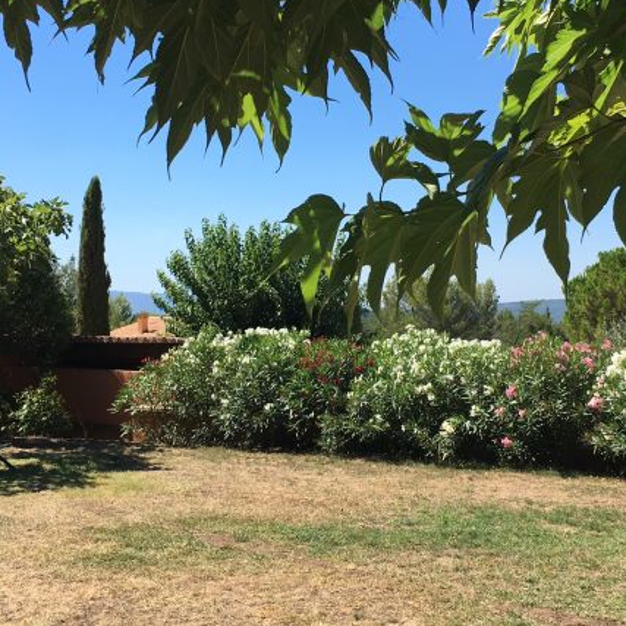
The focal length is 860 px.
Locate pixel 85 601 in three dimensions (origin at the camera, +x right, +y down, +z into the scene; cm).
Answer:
(-132, 168, 505)

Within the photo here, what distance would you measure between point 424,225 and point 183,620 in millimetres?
3929

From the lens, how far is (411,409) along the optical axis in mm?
10701

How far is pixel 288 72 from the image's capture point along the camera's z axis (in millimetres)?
1602

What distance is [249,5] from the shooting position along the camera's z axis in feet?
3.15

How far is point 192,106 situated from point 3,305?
13.2 m

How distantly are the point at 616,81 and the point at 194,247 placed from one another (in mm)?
15215

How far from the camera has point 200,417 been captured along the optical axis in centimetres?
1231

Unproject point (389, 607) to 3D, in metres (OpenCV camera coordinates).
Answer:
(0.43, 1.68, 4.94)

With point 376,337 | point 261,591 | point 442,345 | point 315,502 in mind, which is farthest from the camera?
point 376,337

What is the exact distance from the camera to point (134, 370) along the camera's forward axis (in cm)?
1512

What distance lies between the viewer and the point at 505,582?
5538 mm

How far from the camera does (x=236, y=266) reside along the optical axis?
15.9m

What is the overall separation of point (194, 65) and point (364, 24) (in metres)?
0.24

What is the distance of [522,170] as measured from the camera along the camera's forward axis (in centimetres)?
143

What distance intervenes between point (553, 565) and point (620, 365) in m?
4.48

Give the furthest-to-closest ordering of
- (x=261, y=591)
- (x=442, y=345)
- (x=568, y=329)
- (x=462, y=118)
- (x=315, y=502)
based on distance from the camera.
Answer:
(x=568, y=329) > (x=442, y=345) > (x=315, y=502) > (x=261, y=591) > (x=462, y=118)

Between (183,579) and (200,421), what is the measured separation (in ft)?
22.7

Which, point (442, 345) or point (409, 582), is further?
point (442, 345)

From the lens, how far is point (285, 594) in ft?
17.0

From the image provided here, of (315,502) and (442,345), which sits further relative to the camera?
(442,345)

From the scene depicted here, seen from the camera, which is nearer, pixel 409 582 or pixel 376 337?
pixel 409 582

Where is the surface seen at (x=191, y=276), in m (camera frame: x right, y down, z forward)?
(-2.31, -0.70, 16.18)
